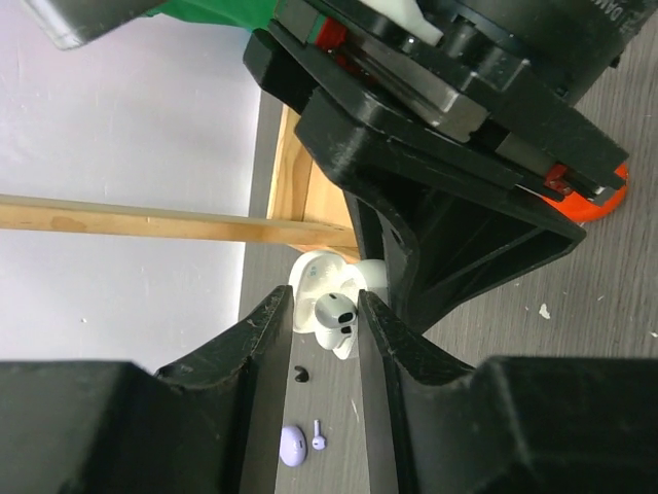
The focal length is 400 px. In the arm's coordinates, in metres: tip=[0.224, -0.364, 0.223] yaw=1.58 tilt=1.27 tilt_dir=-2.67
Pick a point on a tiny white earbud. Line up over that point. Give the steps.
Tiny white earbud: pixel (319, 442)
Spot straight below the gripper: (574, 302)
Gap right in the image ≈ -0.293 m
Gap up in the image ≈ -0.163 m
Image right, in the arm's axes = (cos(yaw), sin(yaw)) = (cos(1.58), sin(1.58)) = (-0.009, 1.000)
Image up, in the arm's axes = (-sin(yaw), cos(yaw)) = (-1.000, -0.009)
Move = gap right * image right + gap up * image up = -0.293 * (-0.009, 1.000) + (-0.163) * (-1.000, -0.009) = (0.166, -0.292) m
Goal = tip + move = (0.224, -0.364) + (0.166, -0.292) = (0.390, -0.656) m
Length of the move = sqrt(0.166^2 + (-0.292)^2) = 0.336 m
Lined up before the move (within 0.02 m)? 0.336 >= 0.02, so no
